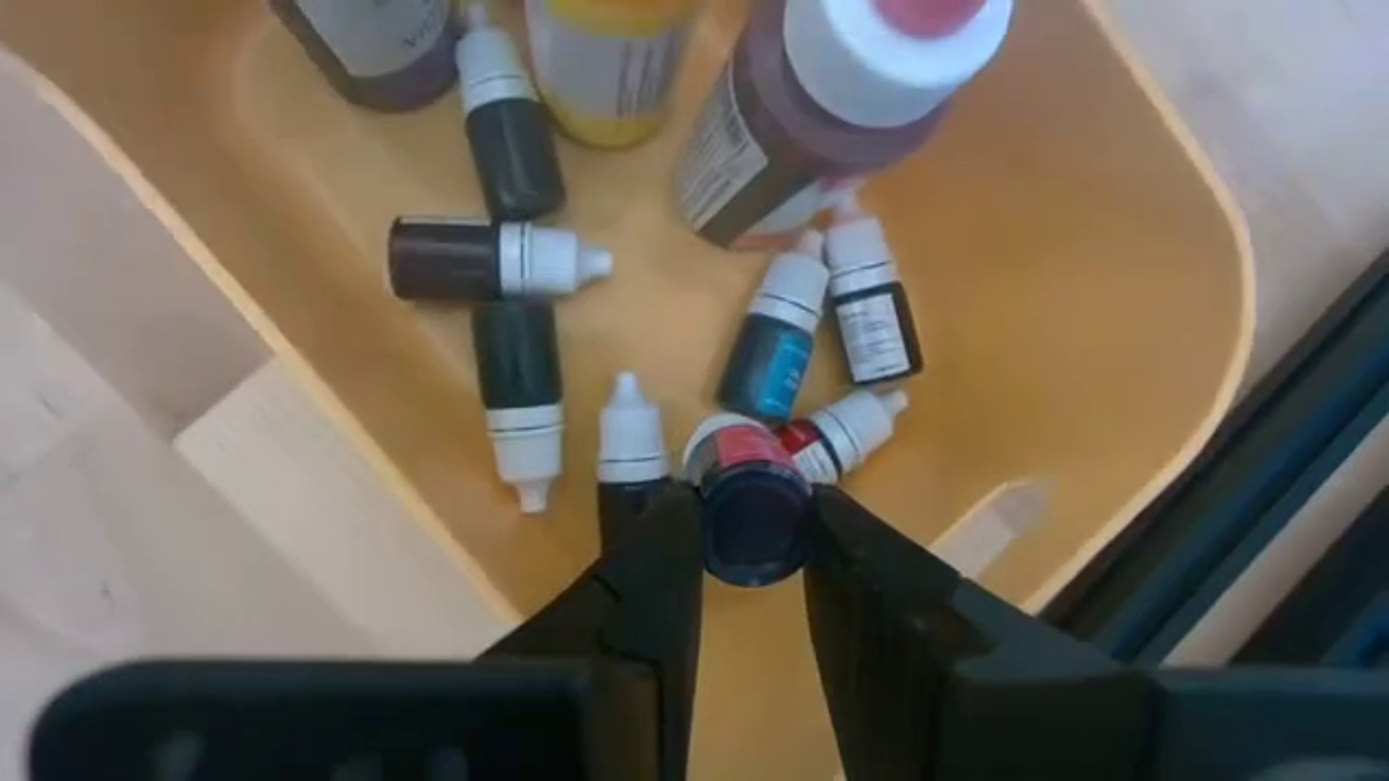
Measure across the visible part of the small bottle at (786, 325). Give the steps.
True size ≈ 1.6 cm
Edge pixels: (749, 312), (813, 335)
Apparent size = √((813 - 749)² + (335 - 312)²) = 68 px
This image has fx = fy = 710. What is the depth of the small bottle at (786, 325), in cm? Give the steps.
Distance from the camera = focal length · true size / apparent size = 710 · 1.6 / 68 = 16.7 cm
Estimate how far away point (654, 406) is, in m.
0.167
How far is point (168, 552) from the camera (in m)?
0.164
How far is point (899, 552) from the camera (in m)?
0.076
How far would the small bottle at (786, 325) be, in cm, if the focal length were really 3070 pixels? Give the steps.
Distance from the camera = focal length · true size / apparent size = 3070 · 1.6 / 68 = 72.2 cm
